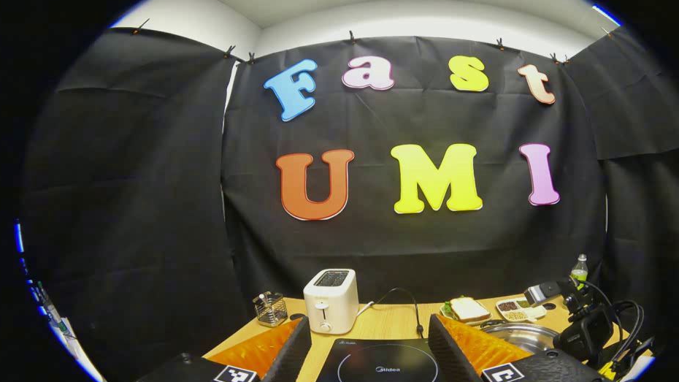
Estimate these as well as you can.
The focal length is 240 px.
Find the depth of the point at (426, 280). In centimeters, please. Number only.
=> 74.2
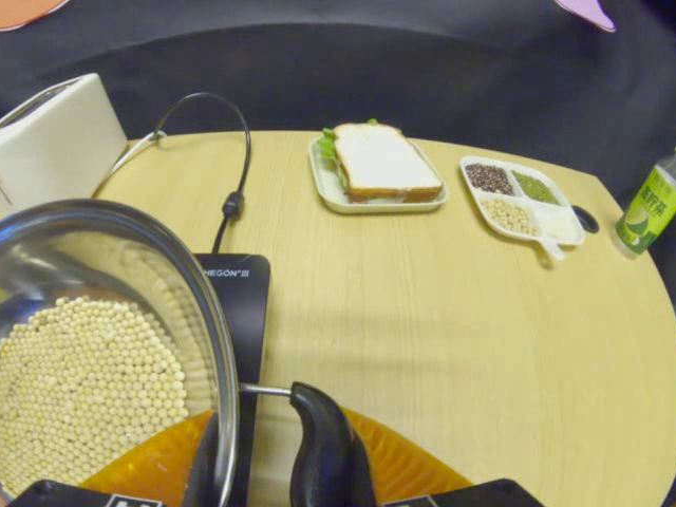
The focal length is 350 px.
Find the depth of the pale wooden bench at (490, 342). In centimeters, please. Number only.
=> 27.4
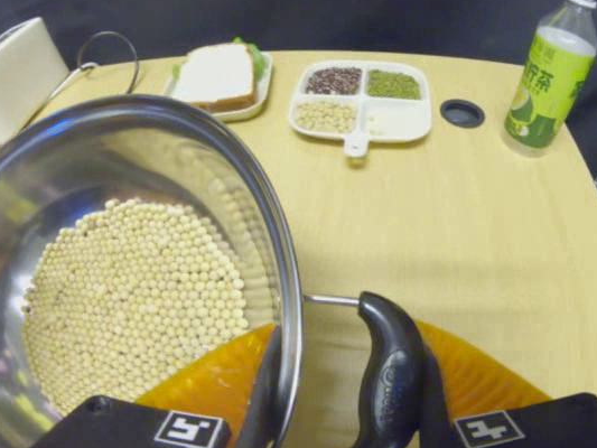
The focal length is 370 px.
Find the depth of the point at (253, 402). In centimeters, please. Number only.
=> 8.9
